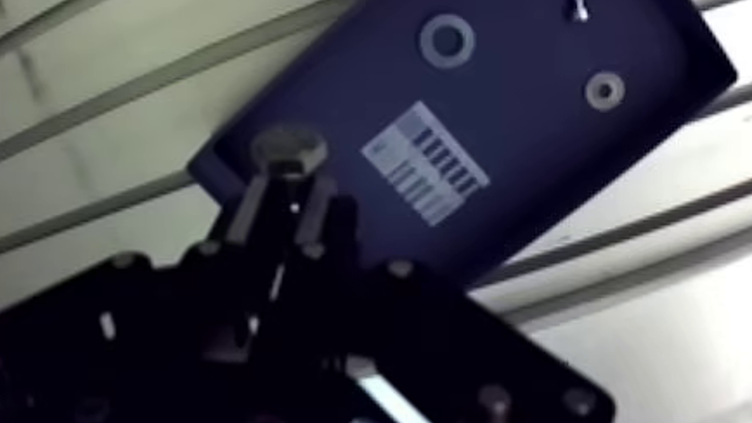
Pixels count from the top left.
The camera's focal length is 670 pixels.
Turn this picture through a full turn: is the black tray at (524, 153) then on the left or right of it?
Right.
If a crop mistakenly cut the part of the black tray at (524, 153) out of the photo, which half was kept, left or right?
Left.
